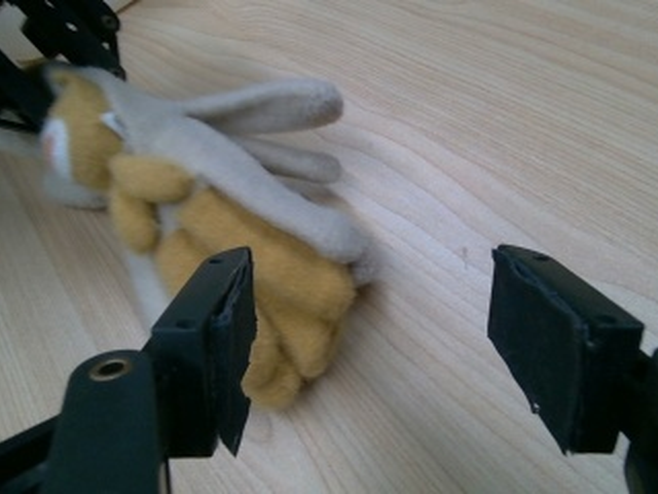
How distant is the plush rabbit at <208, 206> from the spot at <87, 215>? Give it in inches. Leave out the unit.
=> 4.6
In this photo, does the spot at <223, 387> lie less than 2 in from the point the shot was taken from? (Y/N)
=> N
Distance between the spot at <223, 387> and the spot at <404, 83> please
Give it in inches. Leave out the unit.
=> 8.2
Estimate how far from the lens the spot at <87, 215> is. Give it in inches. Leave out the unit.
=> 9.4
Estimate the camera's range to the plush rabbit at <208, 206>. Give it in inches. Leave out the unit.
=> 6.3
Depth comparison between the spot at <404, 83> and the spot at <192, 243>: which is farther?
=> spot at <404, 83>
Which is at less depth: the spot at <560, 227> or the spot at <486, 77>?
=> spot at <560, 227>
